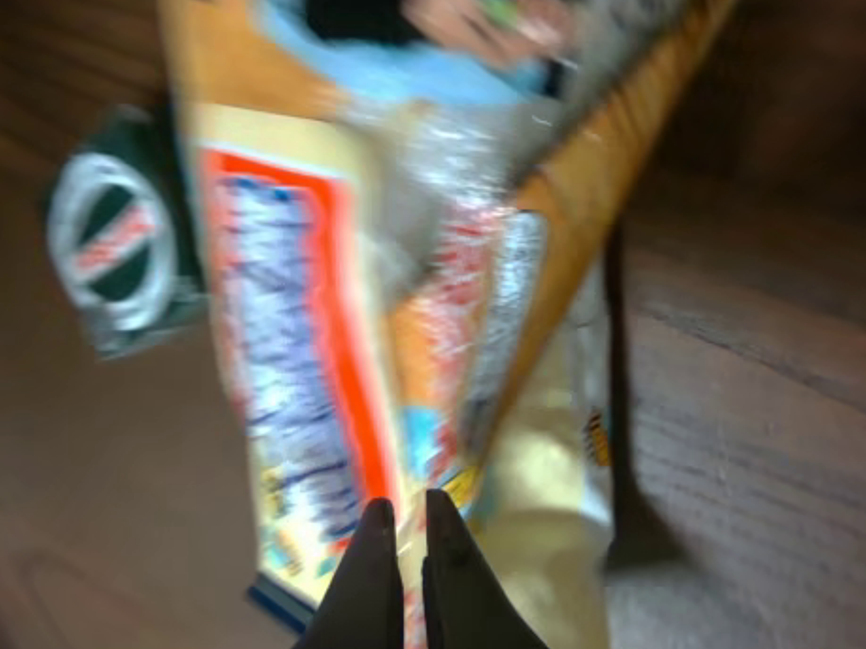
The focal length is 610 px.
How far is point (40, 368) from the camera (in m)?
0.276
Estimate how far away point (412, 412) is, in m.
0.107
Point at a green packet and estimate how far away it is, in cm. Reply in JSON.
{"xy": [117, 216], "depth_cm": 18.4}
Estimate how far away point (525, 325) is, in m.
0.104
